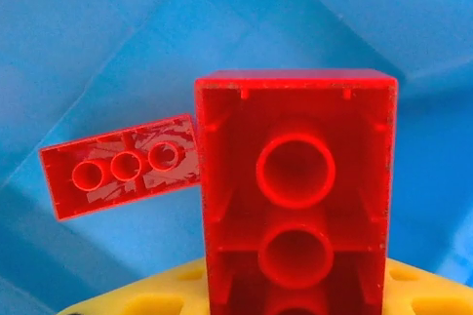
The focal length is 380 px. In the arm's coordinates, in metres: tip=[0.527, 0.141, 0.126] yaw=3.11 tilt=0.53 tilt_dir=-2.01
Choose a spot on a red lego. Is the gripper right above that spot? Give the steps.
Red lego: at (268, 266)
Where the gripper would land: (295, 275)
Offset right in the picture ≈ -0.009 m
Offset up in the picture ≈ 0.011 m
Picture right, in the arm's axes = (cos(yaw), sin(yaw)) = (cos(3.11), sin(3.11)) = (-1.000, 0.032)
Picture up, in the arm's axes = (-sin(yaw), cos(yaw)) = (-0.032, -1.000)
Move = offset right × picture right + offset up × picture up = -0.009 × (-1.000, 0.032) + 0.011 × (-0.032, -1.000) = (0.009, -0.011) m
New position = tip + move = (0.527, 0.141) + (0.009, -0.011) = (0.536, 0.130) m
Length of the move = √(0.009² + (-0.011)²) = 0.014 m
Lined up (within 0.02 m)? 0.014 < 0.02, so yes
